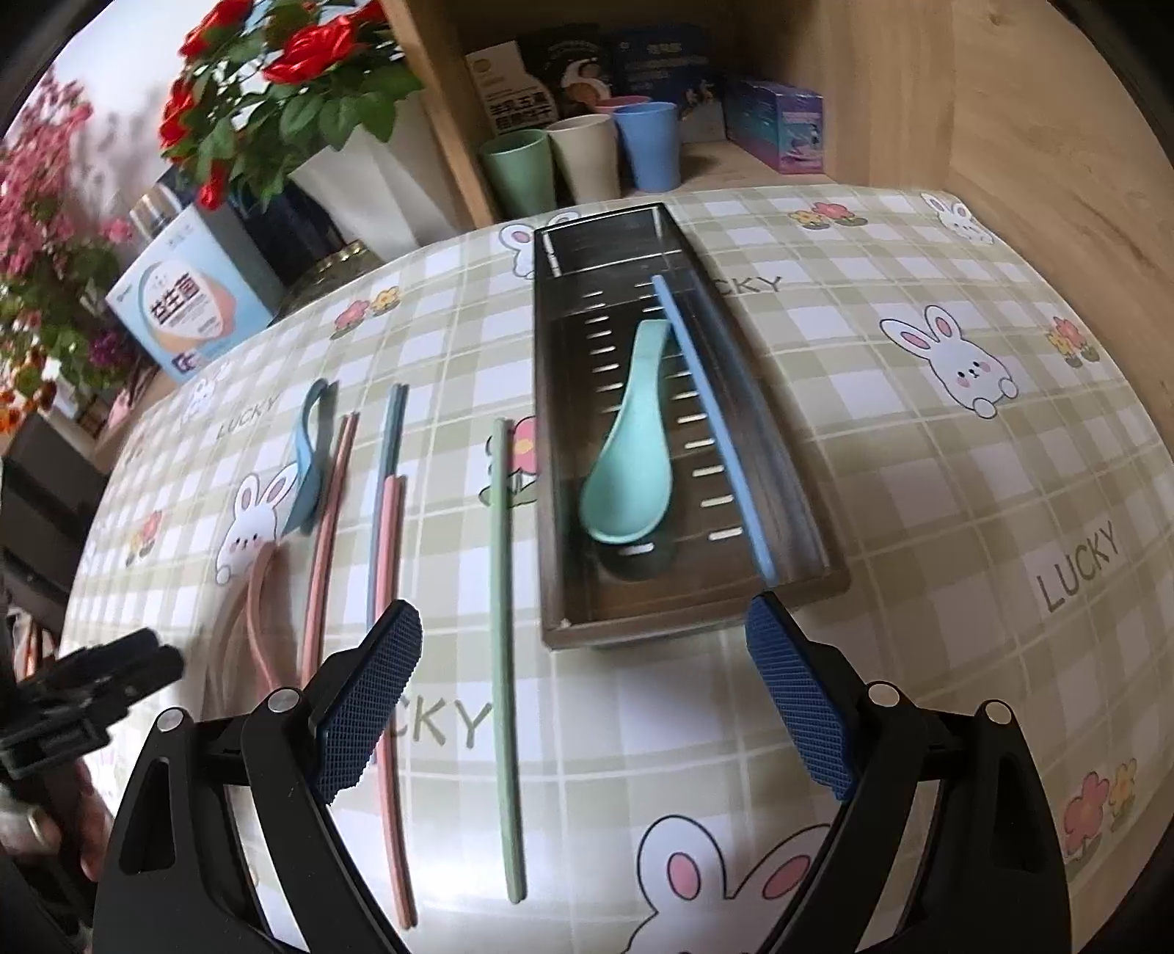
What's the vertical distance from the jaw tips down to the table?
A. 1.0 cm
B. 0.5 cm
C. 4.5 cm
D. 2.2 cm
C

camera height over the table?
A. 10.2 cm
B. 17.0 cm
B

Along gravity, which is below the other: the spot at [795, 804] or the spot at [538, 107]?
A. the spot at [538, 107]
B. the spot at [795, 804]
B

